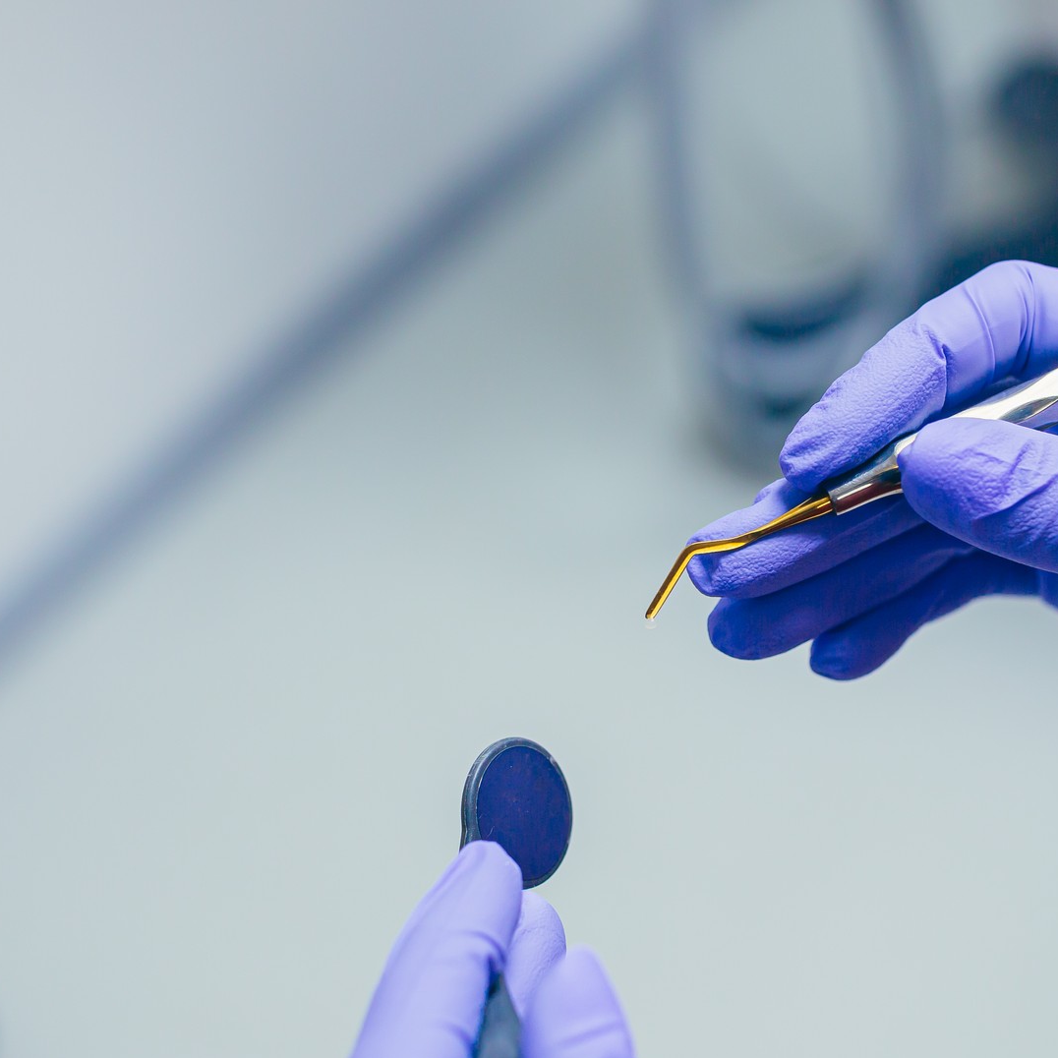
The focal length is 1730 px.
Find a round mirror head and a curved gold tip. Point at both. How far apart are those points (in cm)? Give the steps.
Round mirror head: pixel (520, 806), depth ~ 27.4 cm
Curved gold tip: pixel (734, 544), depth ~ 27.9 cm
Offset across the image ~ 5.4 cm
Depth offset = 27.9 - 27.4 = 0.5 cm
Total distance = sqrt(offset across the image**2 + depth offset**2) = sqrt(5.4**2 + 0.5**2) = 5.4 cm
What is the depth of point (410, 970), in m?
0.252
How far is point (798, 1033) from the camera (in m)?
0.418
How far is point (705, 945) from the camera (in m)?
0.416
